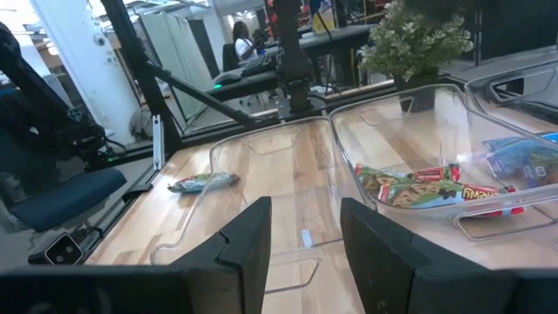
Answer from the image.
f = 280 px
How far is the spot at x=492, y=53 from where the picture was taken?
Around 298.9 cm.
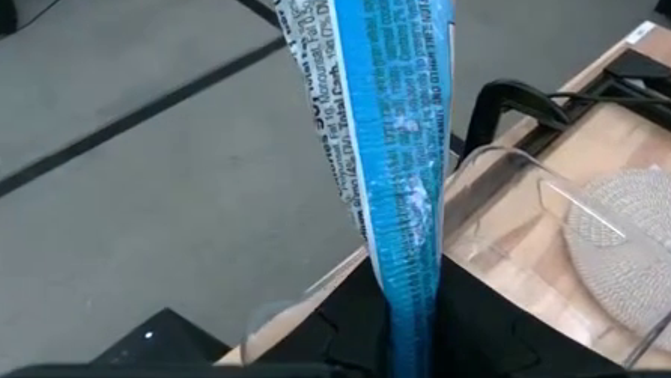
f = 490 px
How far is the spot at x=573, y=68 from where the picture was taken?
Around 192.9 cm.
